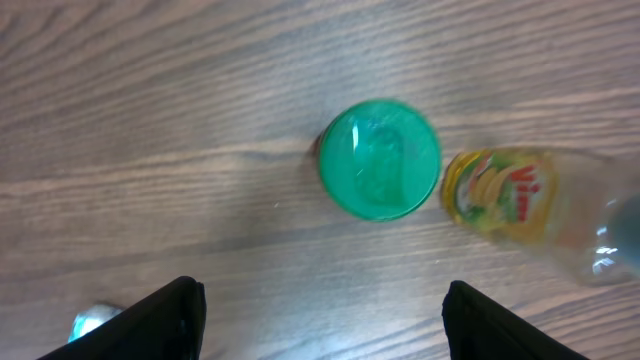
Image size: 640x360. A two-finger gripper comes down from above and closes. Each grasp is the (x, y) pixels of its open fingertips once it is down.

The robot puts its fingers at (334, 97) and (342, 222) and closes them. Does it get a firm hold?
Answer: Yes

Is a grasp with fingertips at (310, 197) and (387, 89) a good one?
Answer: Yes

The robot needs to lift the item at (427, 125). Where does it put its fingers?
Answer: [[359, 228], [382, 90]]

